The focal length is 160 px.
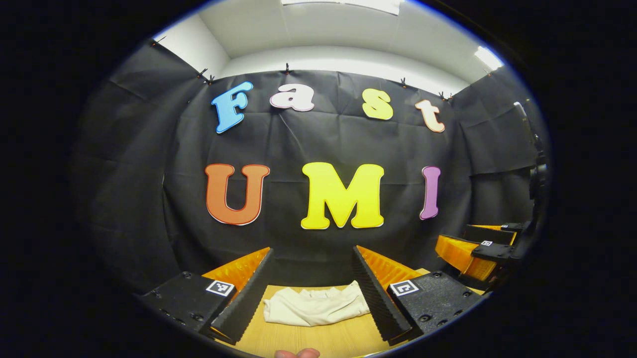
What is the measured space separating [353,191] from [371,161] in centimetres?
17.4

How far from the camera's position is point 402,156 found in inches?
27.02

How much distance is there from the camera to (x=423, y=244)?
2.007ft

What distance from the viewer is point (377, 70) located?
77.7 cm

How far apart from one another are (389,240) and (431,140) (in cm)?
62.6

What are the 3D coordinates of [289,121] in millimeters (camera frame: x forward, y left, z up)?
(658, 128, 310)

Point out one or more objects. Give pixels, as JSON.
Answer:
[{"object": "table", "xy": [318, 339]}]

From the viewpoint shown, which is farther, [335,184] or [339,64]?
[339,64]

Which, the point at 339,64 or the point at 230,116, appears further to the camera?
the point at 339,64

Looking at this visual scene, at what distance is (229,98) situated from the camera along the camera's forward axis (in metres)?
0.636

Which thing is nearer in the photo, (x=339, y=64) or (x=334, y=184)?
(x=334, y=184)

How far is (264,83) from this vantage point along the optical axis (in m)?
0.679

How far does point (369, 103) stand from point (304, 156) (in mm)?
488

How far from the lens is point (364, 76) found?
0.758 metres

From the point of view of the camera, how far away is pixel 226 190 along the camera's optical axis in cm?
58.0

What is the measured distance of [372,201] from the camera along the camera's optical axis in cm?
63.0

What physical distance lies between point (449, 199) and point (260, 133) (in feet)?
3.433

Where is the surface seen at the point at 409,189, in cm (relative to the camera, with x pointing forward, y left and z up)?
(64.8, -42.1, -3.9)
